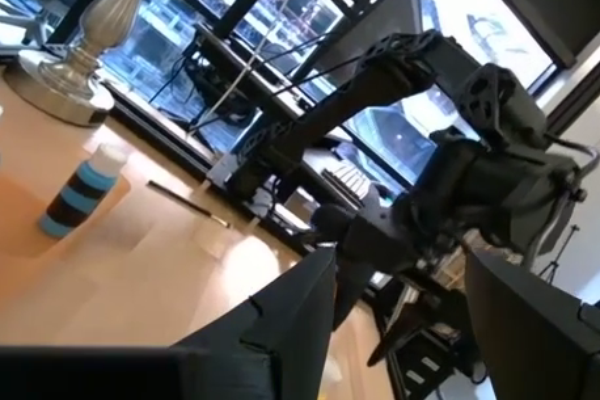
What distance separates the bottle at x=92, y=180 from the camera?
Around 392 millimetres
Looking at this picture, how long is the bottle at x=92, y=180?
Around 105 millimetres
